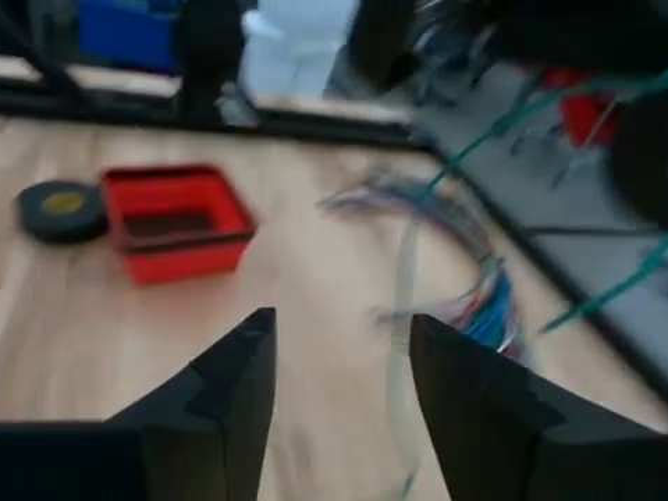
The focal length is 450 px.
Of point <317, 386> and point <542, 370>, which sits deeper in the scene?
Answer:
Point <542, 370>.
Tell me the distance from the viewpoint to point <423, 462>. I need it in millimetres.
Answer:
310 millimetres.
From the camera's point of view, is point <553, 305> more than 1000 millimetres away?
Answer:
No.
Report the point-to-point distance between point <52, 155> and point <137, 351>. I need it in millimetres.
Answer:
285 millimetres.
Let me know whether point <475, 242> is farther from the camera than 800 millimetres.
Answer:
No.
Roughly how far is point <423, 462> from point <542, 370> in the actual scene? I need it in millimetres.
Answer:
166 millimetres.
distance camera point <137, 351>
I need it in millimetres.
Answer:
312 millimetres.
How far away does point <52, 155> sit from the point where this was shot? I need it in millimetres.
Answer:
465 millimetres.
